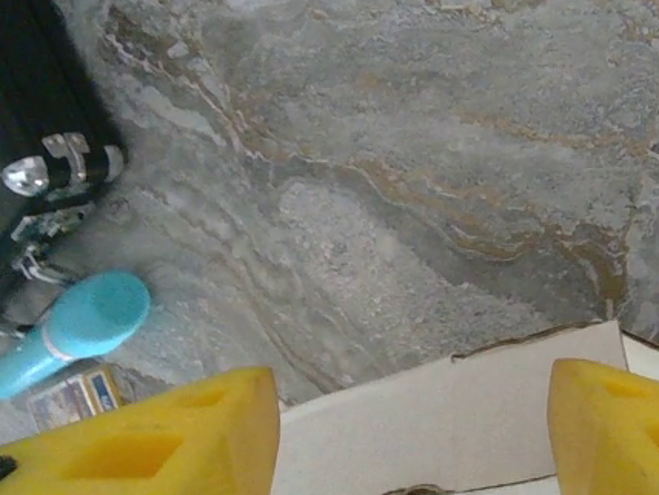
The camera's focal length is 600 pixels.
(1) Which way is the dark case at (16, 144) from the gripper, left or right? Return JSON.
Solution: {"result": "left"}
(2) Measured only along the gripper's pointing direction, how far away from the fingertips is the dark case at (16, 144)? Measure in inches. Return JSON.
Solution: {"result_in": 8.5}
